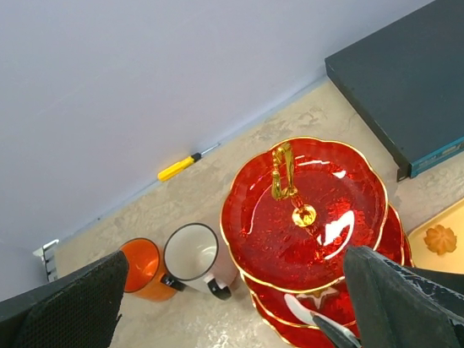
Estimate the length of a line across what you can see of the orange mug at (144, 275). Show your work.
True size ≈ 11.0 cm
Edge pixels: (123, 244), (162, 300)
Size in the image = √((162 − 123)² + (300 − 244)²) = 68 px
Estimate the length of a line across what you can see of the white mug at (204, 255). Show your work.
True size ≈ 8.5 cm
Edge pixels: (190, 286), (215, 233)
Size in the image = √((215 − 190)² + (286 − 233)²) = 59 px
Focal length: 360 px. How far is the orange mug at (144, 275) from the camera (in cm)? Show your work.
Depth = focal length × true size ÷ size in the image = 360 × 11.0 ÷ 68 = 58.2 cm
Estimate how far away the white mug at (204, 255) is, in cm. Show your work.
Depth = focal length × true size ÷ size in the image = 360 × 8.5 ÷ 59 = 51.9 cm
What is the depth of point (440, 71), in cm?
61.3
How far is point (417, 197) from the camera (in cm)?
56.8
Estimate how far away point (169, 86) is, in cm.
62.7
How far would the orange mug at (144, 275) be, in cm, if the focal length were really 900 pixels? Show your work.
Depth = focal length × true size ÷ size in the image = 900 × 11.0 ÷ 68 = 145.6 cm
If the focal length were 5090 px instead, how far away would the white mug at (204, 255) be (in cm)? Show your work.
Depth = focal length × true size ÷ size in the image = 5090 × 8.5 ÷ 59 = 733.3 cm
